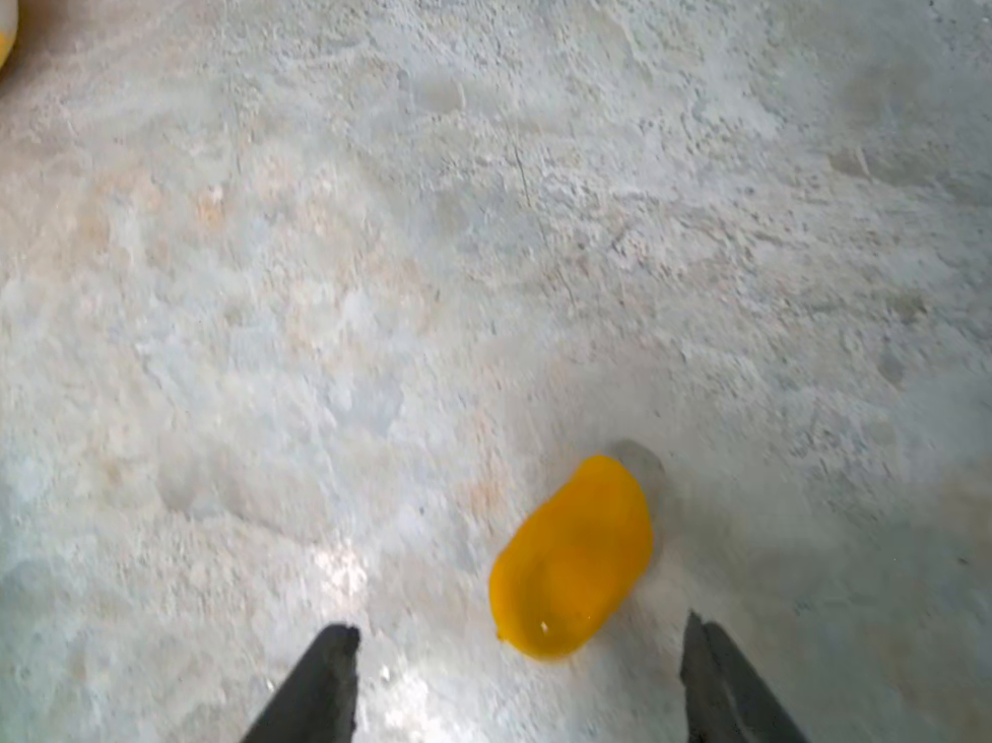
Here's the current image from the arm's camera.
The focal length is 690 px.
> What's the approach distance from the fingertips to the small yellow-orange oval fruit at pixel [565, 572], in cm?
3.2 centimeters
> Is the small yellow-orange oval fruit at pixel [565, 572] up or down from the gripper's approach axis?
down
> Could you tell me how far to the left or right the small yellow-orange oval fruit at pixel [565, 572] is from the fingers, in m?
0.011 meters right
